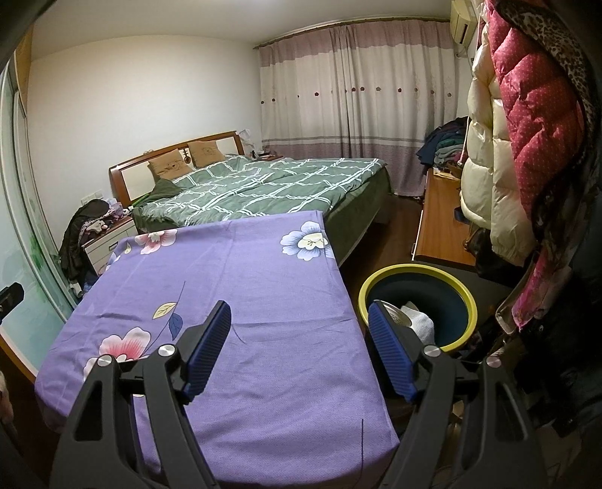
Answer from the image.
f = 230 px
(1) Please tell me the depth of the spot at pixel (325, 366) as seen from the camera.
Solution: Estimated at 24.4 centimeters.
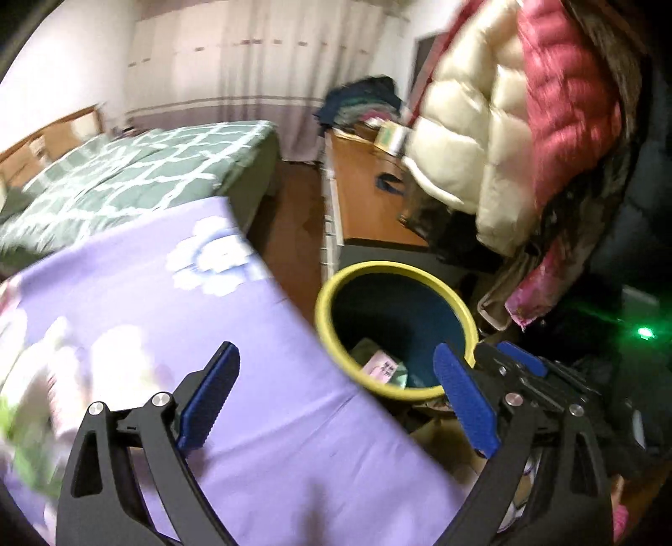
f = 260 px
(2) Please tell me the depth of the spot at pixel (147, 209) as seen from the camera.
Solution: Estimated at 65.5 centimeters.
